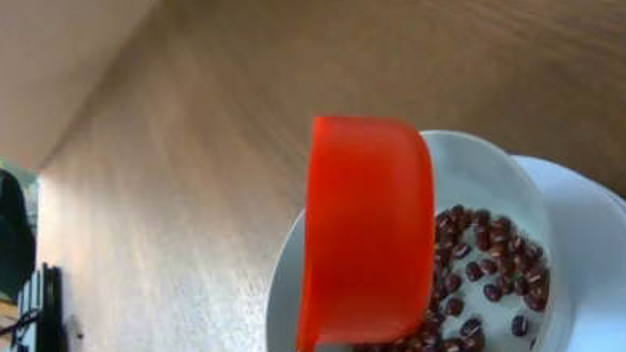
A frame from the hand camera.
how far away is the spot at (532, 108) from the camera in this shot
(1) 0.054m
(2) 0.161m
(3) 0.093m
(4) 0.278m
4
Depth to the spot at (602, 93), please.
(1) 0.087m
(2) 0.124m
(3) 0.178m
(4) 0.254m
4
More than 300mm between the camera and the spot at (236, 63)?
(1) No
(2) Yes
2
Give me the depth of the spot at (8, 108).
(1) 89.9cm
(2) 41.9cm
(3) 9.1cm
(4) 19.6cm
1
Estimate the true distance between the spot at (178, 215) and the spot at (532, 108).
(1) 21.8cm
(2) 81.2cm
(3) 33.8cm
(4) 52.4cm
3
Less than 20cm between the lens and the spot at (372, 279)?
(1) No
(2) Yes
2
